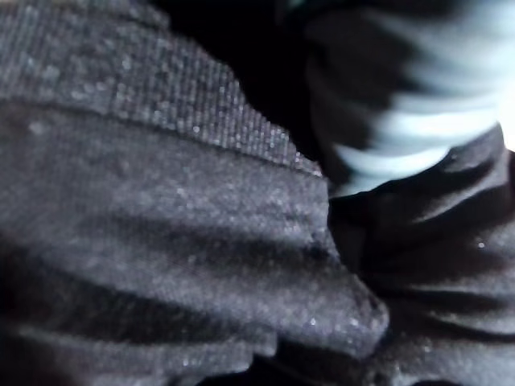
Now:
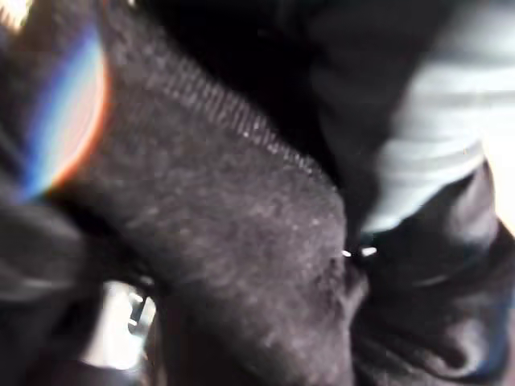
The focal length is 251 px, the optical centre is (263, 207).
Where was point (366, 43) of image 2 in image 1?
moved
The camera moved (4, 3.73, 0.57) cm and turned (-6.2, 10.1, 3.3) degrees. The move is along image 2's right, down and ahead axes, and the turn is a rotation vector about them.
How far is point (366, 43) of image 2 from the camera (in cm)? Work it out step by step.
Same point in image 1: it moved, so can't triangulate
Depth by eye ~ 6.0 cm
